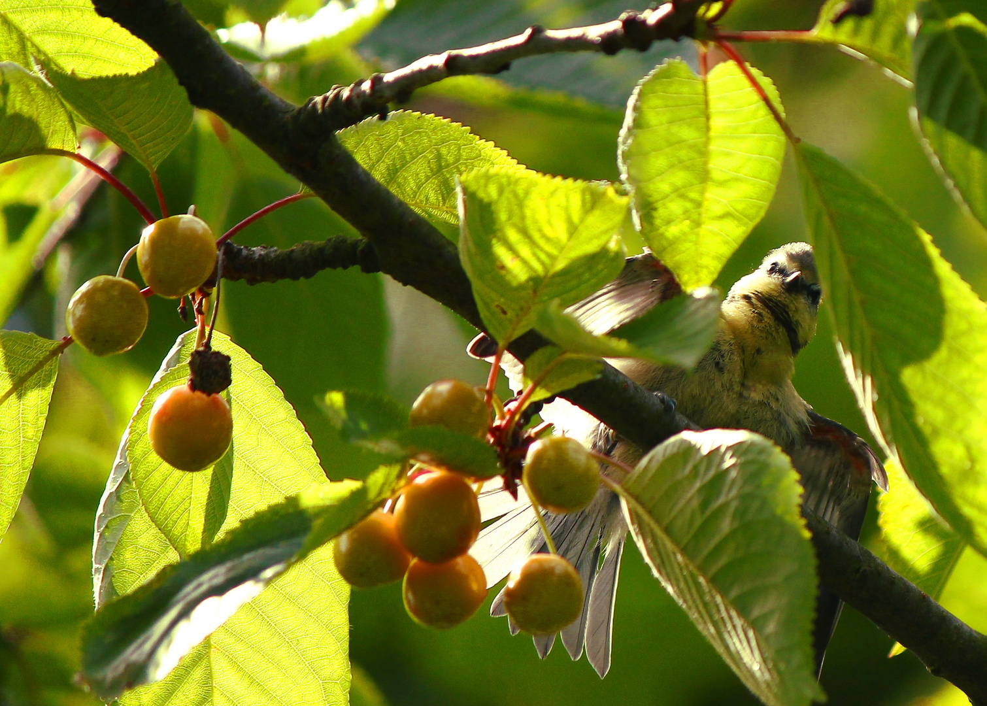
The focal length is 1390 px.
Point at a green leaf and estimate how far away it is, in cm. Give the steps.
Location: (699, 164)
Opposite edges: (689, 290), (717, 65)
Span in the image = √((717 - 689)² + (290 - 65)²) = 227 px
Physical span ≈ 5.2 cm
Distance from the camera = focal length · physical span / span in the image = 1390 · 5.2 / 227 = 31.8 cm
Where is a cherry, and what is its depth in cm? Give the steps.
Location: (437, 516)
Opposite edges: (427, 561), (448, 473)
Span in the image = √((448 - 427)² + (561 - 473)²) = 90 px
Physical span ≈ 1.9 cm
Distance from the camera = focal length · physical span / span in the image = 1390 · 1.9 / 90 = 29.3 cm
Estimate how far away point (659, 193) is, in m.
0.31
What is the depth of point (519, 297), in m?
0.29
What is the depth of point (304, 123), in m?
0.33
